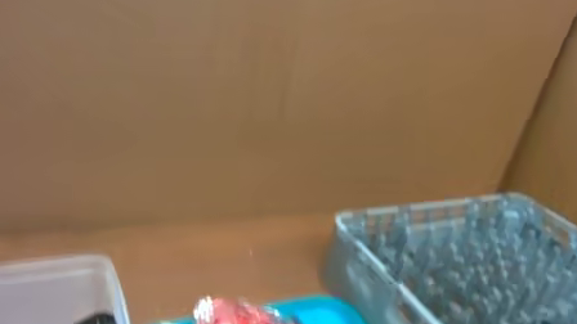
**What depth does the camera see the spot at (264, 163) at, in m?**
0.737 metres.

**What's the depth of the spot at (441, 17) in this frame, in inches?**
29.1 inches.

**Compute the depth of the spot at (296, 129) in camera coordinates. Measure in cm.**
73.0 centimetres.

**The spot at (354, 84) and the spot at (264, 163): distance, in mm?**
210 millimetres.

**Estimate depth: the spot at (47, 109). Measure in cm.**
57.0 centimetres.

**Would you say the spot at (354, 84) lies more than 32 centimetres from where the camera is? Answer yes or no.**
Yes.

